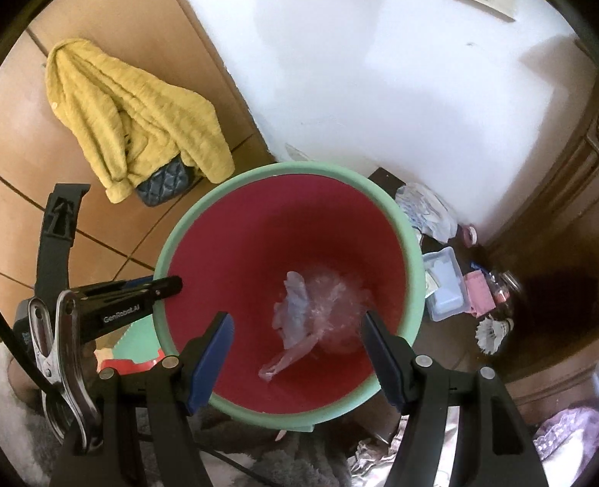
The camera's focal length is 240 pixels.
| the shuttlecock @ (490, 333) / the dark quilted bag @ (164, 185) distance | 38.5 in |
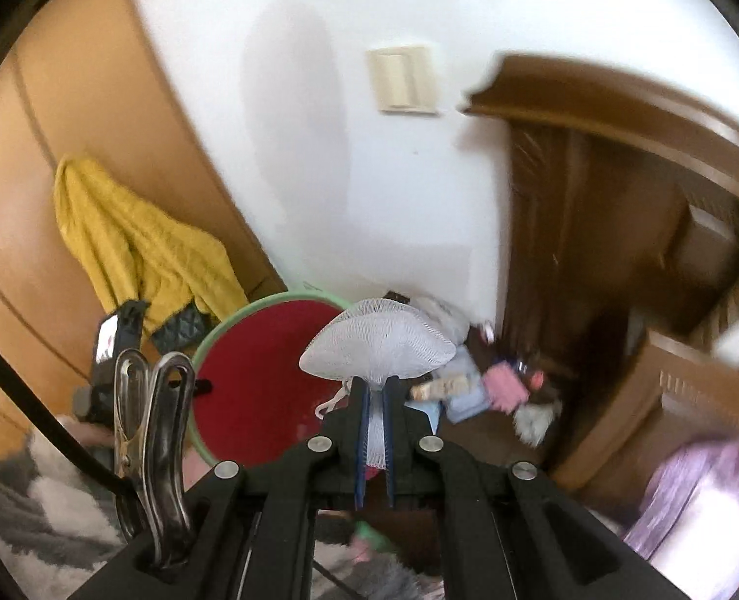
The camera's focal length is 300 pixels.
| the spot at (444, 55) / the spot at (418, 255) distance | 13.9 in |
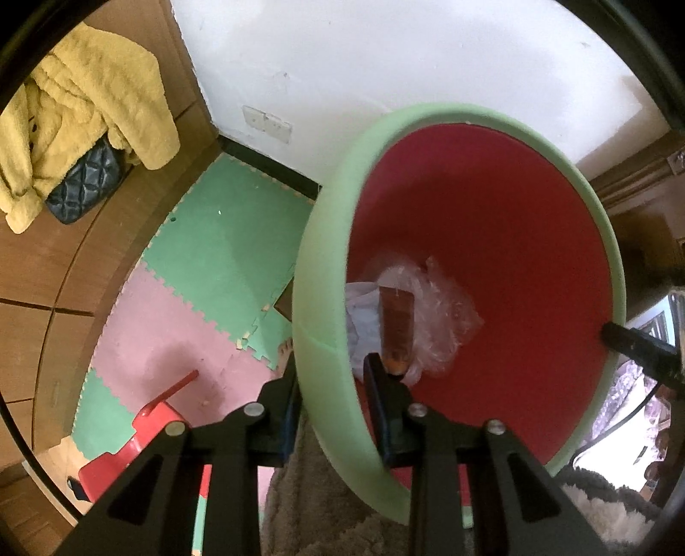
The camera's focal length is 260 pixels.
| the spot at (123, 325) / the spot at (174, 117) distance | 31.0 in |
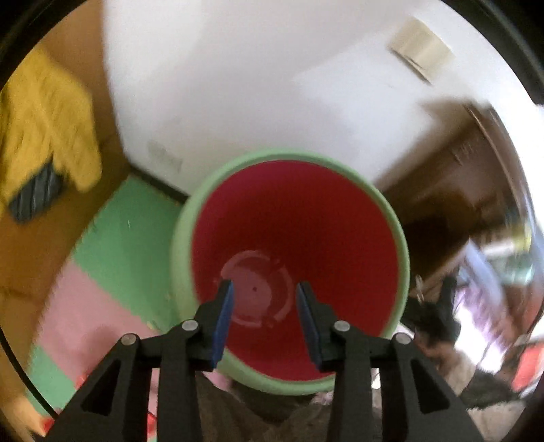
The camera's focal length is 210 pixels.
| the spot at (433, 289) / the spot at (296, 72) distance | 20.6 in |
